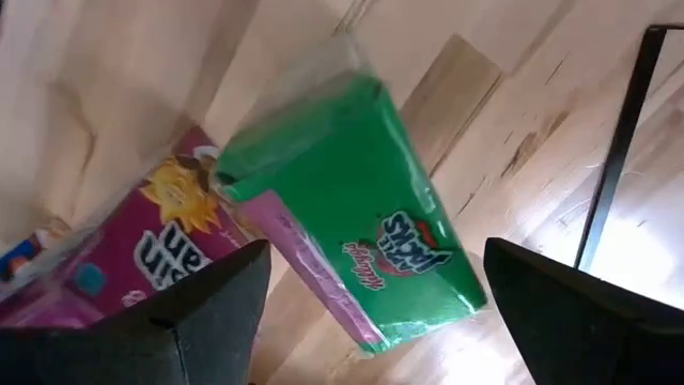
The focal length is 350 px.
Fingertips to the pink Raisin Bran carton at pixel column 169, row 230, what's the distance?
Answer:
7.9 centimeters.
